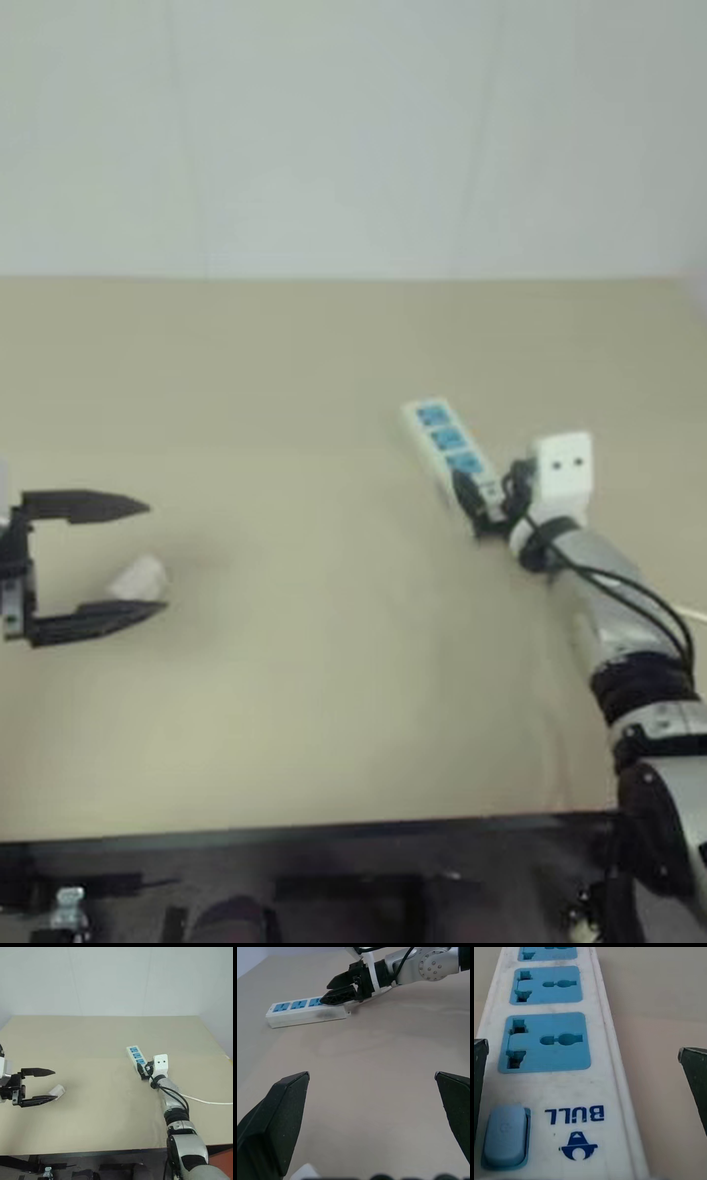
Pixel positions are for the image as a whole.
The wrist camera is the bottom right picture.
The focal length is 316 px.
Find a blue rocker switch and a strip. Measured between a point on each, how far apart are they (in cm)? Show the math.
Blue rocker switch: pixel (506, 1135), depth ≈ 8.6 cm
Strip: pixel (617, 1072), depth ≈ 10.5 cm
Gap in the image plane ≈ 3.7 cm
Depth gap = 10.5 - 8.6 = 1.9 cm
Straight-line distance = sqrt(gap in the image plane^2 + depth gap^2) = sqrt(3.7^2 + 1.9^2) = 4.2 cm
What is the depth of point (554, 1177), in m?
0.078
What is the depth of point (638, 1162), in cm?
8.1
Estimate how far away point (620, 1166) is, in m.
0.079
